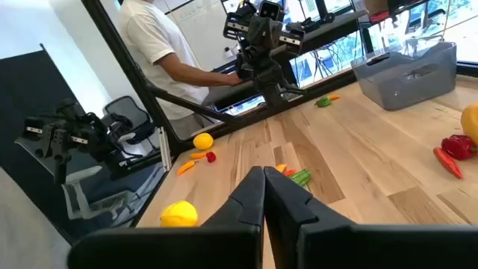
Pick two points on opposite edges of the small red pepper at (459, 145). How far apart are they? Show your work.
True span ≈ 3.1 cm
Endpoints: (459, 135), (459, 159)
Span in pixels = 159 − 135 = 24 px
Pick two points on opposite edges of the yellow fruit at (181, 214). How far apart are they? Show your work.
True span ≈ 5.9 cm
Endpoints: (161, 214), (197, 214)
Span in pixels = 197 − 161 = 36 px
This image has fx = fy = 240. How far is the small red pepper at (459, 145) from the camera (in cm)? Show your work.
Depth = focal length × true span ÷ span in pixels = 240 × 3.1 ÷ 24 = 31.0 cm
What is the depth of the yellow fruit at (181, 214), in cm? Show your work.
Depth = focal length × true span ÷ span in pixels = 240 × 5.9 ÷ 36 = 39.3 cm
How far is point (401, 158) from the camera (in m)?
0.349
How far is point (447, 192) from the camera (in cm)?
27.0
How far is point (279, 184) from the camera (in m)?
0.084
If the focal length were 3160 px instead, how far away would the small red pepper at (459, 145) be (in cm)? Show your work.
Depth = focal length × true span ÷ span in pixels = 3160 × 3.1 ÷ 24 = 408.2 cm
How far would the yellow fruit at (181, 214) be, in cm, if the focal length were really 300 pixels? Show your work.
Depth = focal length × true span ÷ span in pixels = 300 × 5.9 ÷ 36 = 49.2 cm
